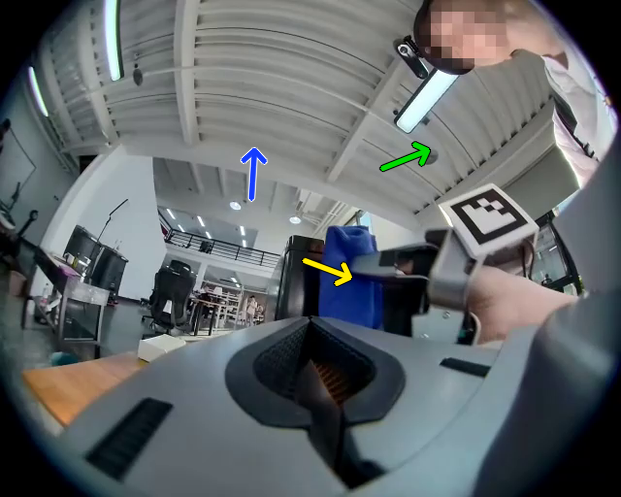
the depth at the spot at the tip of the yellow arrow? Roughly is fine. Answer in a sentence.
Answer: I'd say 18 centimeters.
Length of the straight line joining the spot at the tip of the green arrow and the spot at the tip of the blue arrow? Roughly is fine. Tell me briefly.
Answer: Around 207 centimeters.
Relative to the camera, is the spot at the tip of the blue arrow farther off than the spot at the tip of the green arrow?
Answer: Yes
